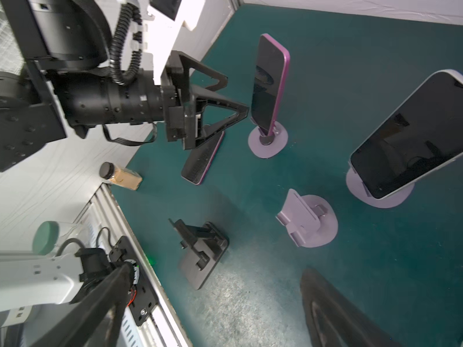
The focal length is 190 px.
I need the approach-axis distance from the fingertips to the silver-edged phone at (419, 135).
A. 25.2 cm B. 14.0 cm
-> B
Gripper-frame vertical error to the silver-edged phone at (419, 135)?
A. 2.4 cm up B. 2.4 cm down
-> A
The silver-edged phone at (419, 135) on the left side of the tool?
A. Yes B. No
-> B
